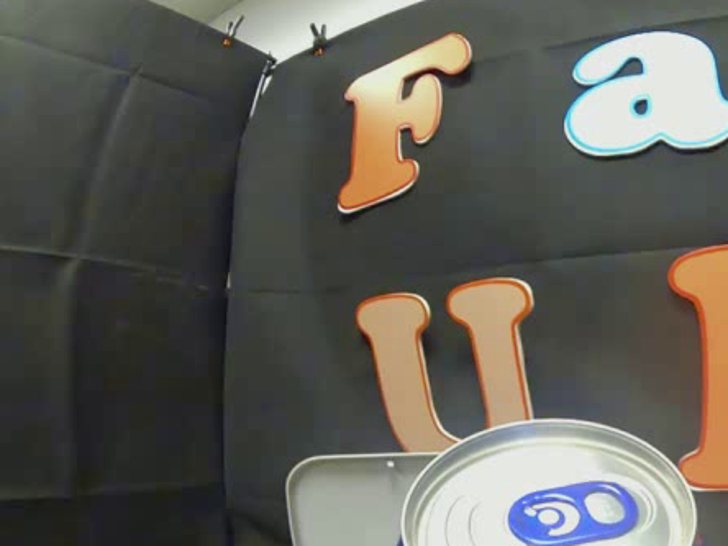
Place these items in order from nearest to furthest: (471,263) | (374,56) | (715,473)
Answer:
(715,473) → (471,263) → (374,56)

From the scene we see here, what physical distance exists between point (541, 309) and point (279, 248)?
1.835 ft

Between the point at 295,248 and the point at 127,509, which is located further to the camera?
the point at 295,248

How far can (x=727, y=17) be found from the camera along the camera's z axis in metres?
0.575

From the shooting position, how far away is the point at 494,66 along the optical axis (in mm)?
845

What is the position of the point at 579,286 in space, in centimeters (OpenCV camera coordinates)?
(27.6, 1.6, 63.6)

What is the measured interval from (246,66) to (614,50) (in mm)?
899

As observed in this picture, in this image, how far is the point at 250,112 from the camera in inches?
48.61

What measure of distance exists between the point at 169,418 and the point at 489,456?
924 millimetres

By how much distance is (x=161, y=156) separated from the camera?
1011mm

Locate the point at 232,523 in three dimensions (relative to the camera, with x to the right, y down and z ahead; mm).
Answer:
(-305, 536, 929)

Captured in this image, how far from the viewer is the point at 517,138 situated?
77.0 cm

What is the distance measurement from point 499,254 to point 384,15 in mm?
779

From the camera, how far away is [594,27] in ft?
2.405

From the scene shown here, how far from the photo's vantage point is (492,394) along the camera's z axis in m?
0.694

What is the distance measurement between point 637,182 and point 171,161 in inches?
34.44

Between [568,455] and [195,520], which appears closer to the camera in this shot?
[568,455]

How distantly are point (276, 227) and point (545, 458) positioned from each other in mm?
990

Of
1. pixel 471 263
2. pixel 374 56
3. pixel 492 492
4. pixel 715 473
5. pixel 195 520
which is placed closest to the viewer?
pixel 492 492

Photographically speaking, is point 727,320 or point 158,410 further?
point 158,410

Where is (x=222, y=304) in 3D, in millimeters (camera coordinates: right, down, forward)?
(-298, 62, 1065)

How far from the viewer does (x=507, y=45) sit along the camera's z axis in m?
0.840

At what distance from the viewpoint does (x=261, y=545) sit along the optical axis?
90.8cm
